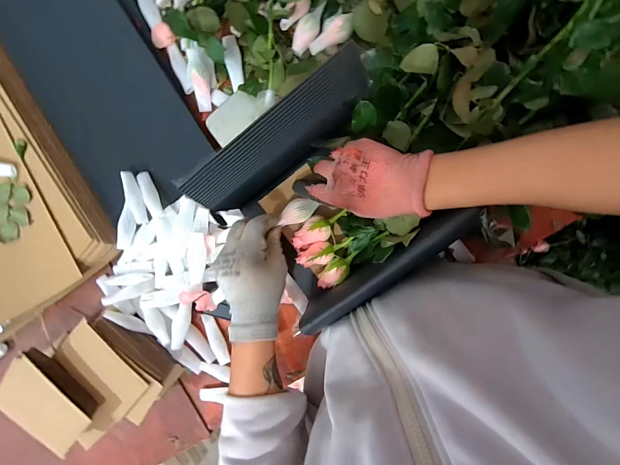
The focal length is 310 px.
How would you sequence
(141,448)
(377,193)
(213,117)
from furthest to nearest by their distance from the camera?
(141,448), (213,117), (377,193)

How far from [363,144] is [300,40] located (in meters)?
0.24

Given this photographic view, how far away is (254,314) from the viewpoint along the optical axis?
337 millimetres

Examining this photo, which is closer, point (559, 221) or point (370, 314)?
point (370, 314)

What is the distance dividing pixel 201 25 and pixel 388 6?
0.27 metres

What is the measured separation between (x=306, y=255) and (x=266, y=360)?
12.5 centimetres

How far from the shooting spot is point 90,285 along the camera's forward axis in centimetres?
56.8

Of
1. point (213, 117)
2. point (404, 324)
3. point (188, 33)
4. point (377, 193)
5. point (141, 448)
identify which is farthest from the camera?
point (141, 448)

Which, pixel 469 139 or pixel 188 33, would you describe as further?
pixel 188 33

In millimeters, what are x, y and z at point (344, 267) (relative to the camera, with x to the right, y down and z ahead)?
(41, 42, 374)

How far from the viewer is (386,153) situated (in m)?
0.32

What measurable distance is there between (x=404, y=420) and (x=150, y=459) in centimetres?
57.9

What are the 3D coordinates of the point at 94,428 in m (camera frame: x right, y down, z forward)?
(-0.352, 0.322, 0.515)

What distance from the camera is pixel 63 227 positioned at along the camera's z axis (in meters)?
0.52

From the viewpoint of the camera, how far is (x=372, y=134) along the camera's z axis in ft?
1.26

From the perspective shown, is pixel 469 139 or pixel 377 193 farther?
pixel 469 139

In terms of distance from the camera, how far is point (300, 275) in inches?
16.21

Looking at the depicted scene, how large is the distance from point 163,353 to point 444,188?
0.50 meters

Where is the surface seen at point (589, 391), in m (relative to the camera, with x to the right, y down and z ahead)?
(0.145, 0.082, 0.161)

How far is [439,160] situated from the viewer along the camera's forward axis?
0.30 metres

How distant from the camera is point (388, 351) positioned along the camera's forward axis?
10.80 inches

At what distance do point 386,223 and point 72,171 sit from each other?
523mm

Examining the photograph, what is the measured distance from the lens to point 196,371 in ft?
1.74
